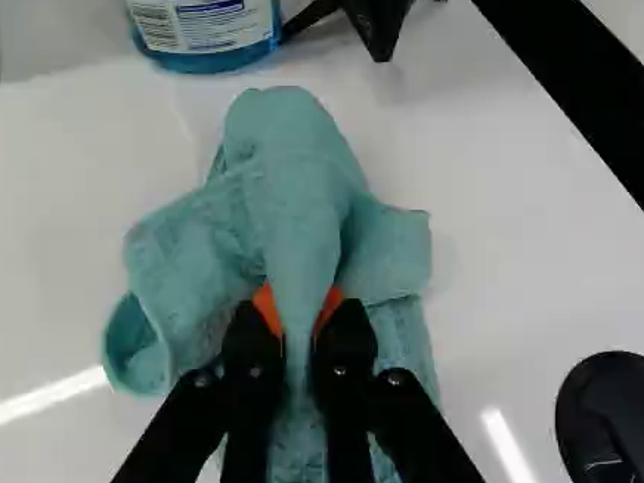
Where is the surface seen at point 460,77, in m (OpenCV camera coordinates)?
(0.108, -0.129, 0.278)

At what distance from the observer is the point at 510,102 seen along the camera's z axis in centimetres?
27.2

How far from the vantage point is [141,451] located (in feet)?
0.324

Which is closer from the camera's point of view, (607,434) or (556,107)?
(607,434)

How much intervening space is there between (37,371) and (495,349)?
0.849ft

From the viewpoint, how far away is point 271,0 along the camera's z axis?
0.754 ft

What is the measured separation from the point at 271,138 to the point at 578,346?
211 millimetres

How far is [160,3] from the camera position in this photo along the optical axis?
206 mm

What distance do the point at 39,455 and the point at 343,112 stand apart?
10.86 inches

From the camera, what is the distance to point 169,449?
100 mm

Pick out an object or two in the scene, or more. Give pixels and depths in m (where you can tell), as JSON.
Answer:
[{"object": "round black cap", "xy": [632, 440], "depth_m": 0.196}, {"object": "towel", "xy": [294, 177]}]

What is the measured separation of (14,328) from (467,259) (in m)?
0.275

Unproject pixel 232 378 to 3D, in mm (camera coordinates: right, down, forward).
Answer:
(-29, 45, 116)

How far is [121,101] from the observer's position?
0.827 ft

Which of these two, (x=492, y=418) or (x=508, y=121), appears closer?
(x=492, y=418)

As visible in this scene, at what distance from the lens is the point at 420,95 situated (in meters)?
0.270

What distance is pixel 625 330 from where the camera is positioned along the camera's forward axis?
22.0cm

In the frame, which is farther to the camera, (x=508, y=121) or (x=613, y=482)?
(x=508, y=121)
